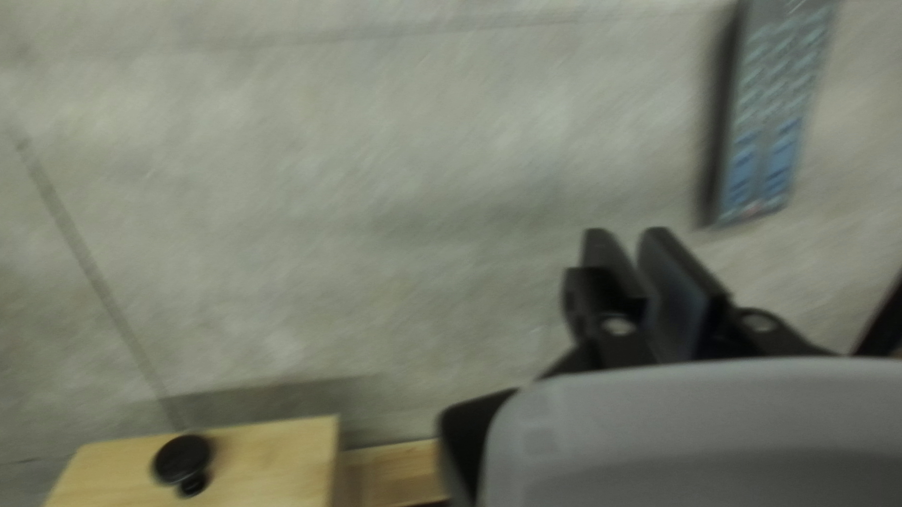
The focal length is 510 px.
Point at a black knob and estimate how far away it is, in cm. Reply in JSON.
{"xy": [181, 458], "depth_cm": 28.2}
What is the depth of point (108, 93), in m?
0.268
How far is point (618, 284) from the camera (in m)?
0.128
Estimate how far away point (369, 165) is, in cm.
31.1
